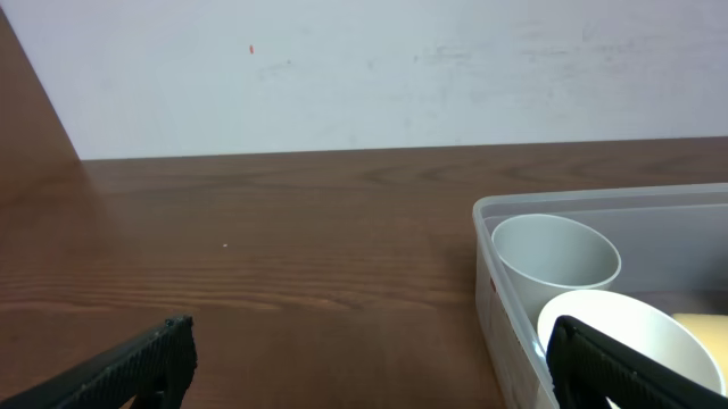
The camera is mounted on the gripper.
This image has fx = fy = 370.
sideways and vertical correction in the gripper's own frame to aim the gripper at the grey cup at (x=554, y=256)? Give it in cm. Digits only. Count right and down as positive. [+14.0, +8.5]
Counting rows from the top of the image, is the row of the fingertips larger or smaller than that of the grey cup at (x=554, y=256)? larger
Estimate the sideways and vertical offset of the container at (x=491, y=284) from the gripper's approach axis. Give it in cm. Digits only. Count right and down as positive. [+7.3, +6.6]
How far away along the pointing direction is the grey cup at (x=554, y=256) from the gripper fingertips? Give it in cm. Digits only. 16.2
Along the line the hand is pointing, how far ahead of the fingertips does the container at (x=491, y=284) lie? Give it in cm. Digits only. 10.4
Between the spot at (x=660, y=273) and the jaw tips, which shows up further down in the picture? the jaw tips
